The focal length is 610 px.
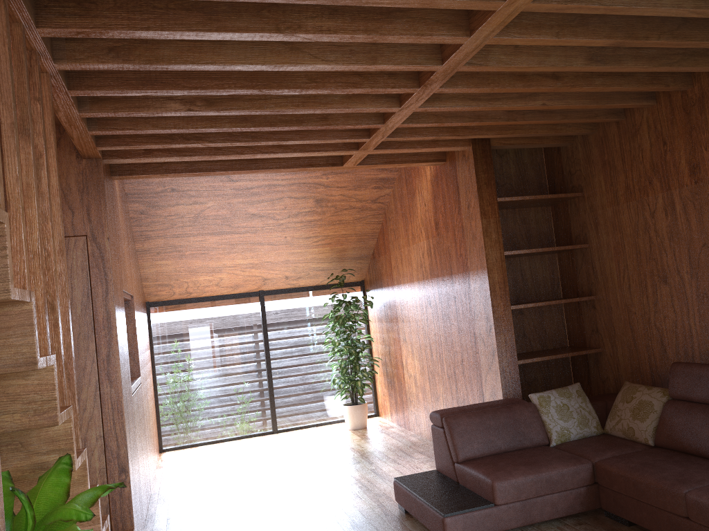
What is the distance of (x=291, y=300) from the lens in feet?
22.5

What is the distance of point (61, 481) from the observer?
181cm

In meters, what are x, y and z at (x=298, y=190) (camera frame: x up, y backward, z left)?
(0.71, -5.56, 0.60)

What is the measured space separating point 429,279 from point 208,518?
8.21 feet

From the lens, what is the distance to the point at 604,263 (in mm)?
4316

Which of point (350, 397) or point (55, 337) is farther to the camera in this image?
point (350, 397)

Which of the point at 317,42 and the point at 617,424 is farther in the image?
the point at 617,424

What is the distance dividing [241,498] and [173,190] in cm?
255

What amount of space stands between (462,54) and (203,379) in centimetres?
491

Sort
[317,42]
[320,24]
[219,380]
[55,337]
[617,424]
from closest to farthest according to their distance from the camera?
[55,337], [320,24], [317,42], [617,424], [219,380]

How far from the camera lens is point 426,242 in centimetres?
520

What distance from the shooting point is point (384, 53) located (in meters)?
2.64

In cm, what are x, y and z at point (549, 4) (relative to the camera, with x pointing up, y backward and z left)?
(96, -223, -67)

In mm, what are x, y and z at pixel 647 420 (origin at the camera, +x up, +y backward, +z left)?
(-869, -3513, -1620)

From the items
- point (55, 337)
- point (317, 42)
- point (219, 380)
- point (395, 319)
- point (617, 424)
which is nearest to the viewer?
point (55, 337)

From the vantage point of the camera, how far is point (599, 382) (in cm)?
449

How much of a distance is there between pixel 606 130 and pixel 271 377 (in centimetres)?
423

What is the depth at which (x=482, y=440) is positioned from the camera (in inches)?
143

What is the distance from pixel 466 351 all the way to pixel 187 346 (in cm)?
323

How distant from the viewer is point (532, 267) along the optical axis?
4778 mm

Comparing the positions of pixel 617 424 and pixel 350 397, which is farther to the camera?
pixel 350 397

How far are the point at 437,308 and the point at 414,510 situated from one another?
1948 millimetres

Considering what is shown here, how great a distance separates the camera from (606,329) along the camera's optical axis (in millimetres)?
4349
